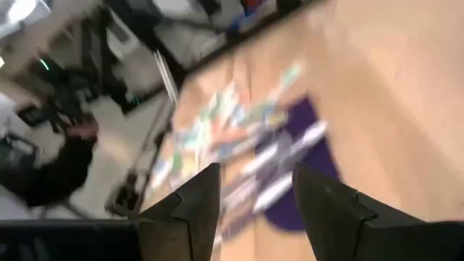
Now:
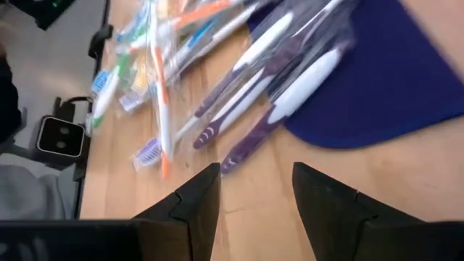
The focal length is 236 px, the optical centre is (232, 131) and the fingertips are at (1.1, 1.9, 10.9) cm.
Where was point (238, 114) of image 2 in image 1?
[238, 203]
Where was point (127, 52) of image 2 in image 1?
[181, 151]
